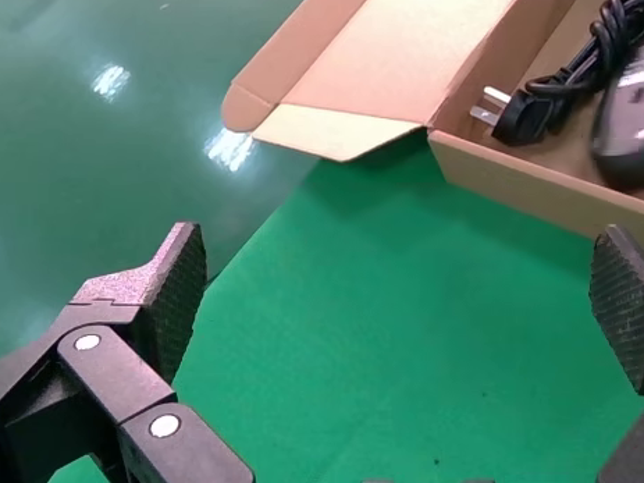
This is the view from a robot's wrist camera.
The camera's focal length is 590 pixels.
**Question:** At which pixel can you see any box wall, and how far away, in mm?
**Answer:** [591, 196], 294 mm

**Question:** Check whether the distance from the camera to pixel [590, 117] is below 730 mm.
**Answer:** Yes.

